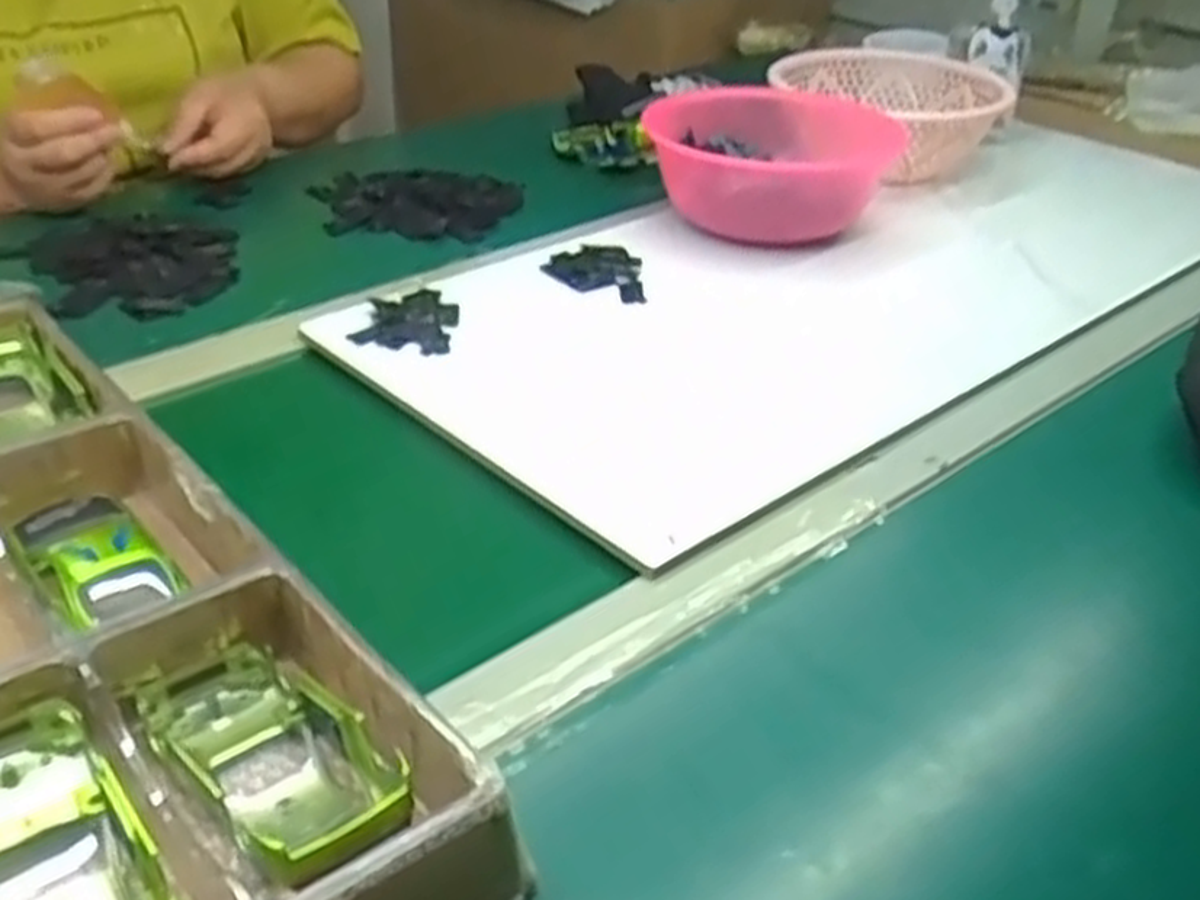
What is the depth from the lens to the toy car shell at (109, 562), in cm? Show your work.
Edges: (59, 504), (131, 612)
Real size across the line of sight ≈ 5.6 cm
Size in pixels = sqrt((131 - 59)^2 + (612 - 504)^2) = 130 px
Focal length ≈ 1150 px
Distance from the camera = focal length * real size / size in pixels = 1150 * 5.6 / 130 = 49.5 cm
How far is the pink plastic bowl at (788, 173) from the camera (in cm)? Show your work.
Edges: (641, 117), (904, 150)
Real size across the line of sight ≈ 20.8 cm
Size in pixels = sqrt((904 - 641)^2 + (150 - 117)^2) = 265 px
Distance from the camera = focal length * real size / size in pixels = 1150 * 20.8 / 265 = 90.3 cm
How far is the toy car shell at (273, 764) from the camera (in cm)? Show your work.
Edges: (156, 676), (333, 868)
Real size across the line of sight ≈ 9.2 cm
Size in pixels = sqrt((333 - 156)^2 + (868 - 676)^2) = 261 px
Distance from the camera = focal length * real size / size in pixels = 1150 * 9.2 / 261 = 40.5 cm
